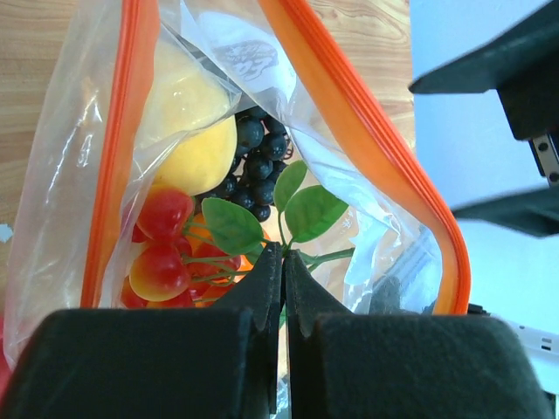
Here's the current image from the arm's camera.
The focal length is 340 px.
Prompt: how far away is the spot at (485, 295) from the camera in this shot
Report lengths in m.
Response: 0.717m

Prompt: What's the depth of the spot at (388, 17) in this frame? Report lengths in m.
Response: 0.513m

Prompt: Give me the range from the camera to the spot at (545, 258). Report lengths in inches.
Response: 24.7in

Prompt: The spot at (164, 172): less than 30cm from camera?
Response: yes

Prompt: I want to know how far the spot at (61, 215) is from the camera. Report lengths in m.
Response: 0.174m

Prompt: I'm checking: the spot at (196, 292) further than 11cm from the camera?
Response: yes

